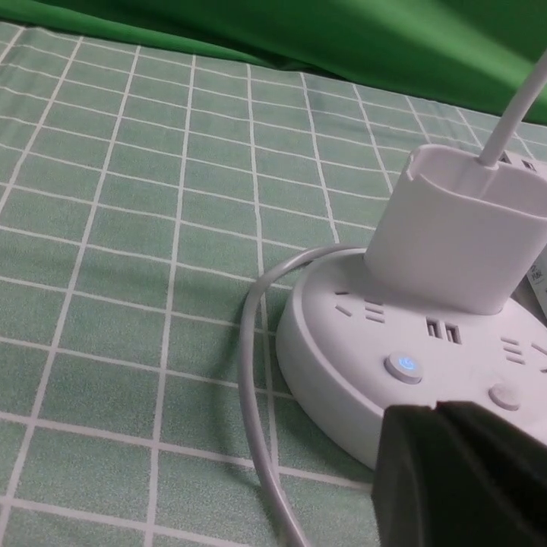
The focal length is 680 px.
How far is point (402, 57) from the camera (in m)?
0.59
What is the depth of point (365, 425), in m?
0.28
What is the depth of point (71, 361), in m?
0.30
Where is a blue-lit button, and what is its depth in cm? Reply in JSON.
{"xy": [403, 367], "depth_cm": 28.5}
